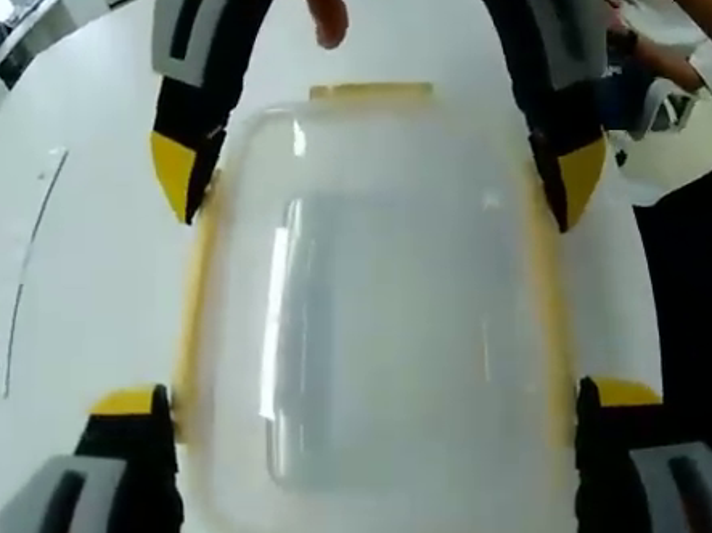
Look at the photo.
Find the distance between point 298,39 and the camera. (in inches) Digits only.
11.4
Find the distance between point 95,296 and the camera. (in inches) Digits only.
8.5
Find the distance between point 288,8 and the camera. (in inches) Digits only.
12.5
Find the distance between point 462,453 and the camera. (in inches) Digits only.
6.3
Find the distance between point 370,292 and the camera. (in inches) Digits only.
7.8
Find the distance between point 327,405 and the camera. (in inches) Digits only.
7.0
